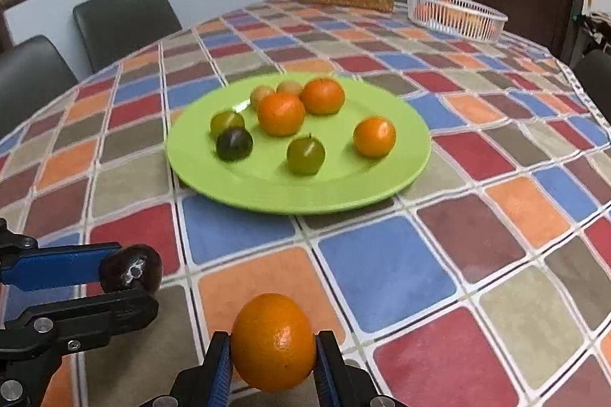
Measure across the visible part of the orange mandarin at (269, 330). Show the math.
Real span ≈ 3.5 cm
Opposite edges: (262, 294), (282, 391)
Span in the image = √((282 - 262)² + (391 - 294)²) = 99 px
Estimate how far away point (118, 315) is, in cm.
11.7
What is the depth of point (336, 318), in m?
0.177
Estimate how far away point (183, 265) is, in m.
0.208
